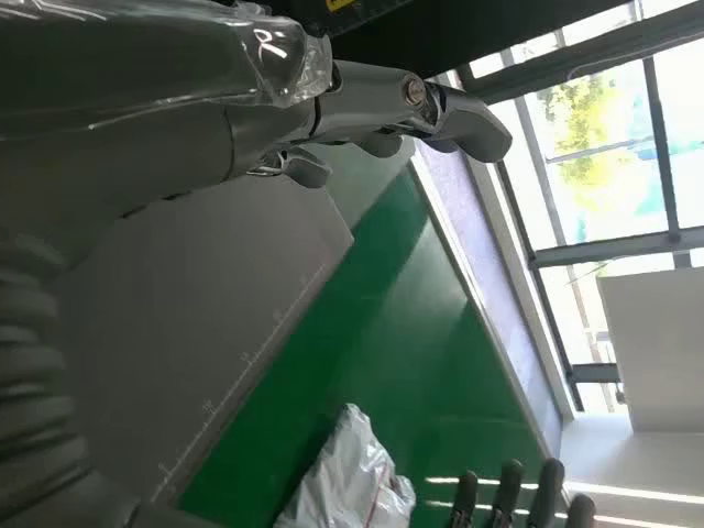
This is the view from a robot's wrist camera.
pixel (149,274) camera distance (cm): 33
depth at pixel (558,240) (cm): 321
range to pixel (100,436) (cm): 29
pixel (70,353)/pixel (474,45) closer to camera: pixel (70,353)
pixel (73,345) depth from viewpoint (cm): 28
